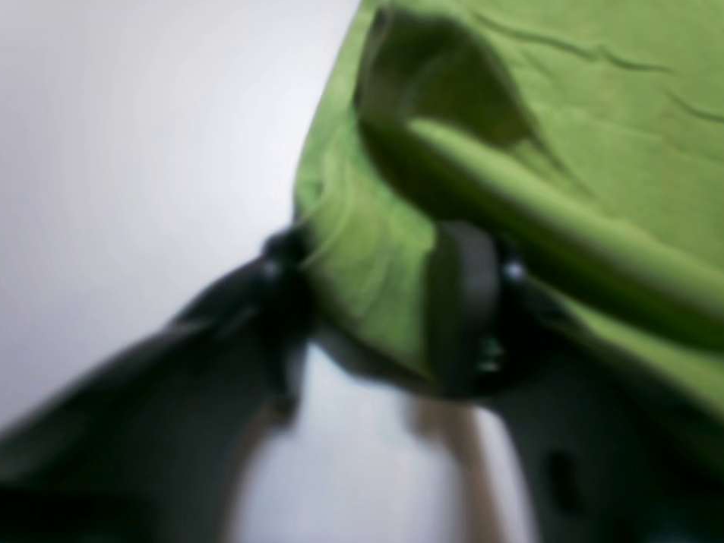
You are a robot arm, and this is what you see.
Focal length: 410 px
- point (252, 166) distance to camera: 5 inches
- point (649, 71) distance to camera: 6 inches
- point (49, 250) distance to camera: 5 inches
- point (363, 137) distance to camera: 5 inches
